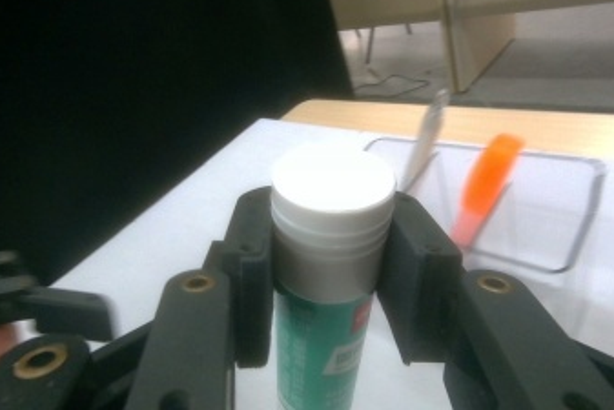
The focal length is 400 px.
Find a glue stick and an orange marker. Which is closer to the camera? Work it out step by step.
Glue stick: pixel (334, 181), depth ≈ 8.5 cm
Orange marker: pixel (487, 179), depth ≈ 20.3 cm
Comparison: 8.5 < 20.3
Closer to the camera: glue stick
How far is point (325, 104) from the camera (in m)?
0.63
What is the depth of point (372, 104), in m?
0.57
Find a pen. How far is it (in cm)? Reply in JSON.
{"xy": [432, 117], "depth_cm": 22.8}
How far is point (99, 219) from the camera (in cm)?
87.1
